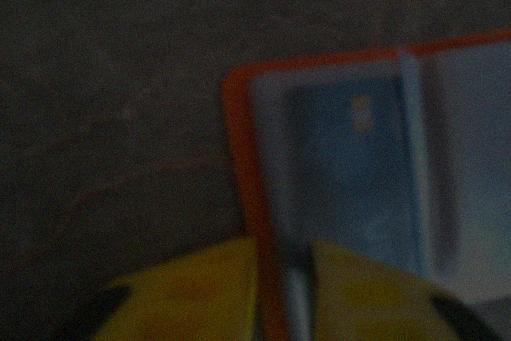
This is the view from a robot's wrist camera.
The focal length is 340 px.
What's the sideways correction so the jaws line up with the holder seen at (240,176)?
Left by 0.4 inches
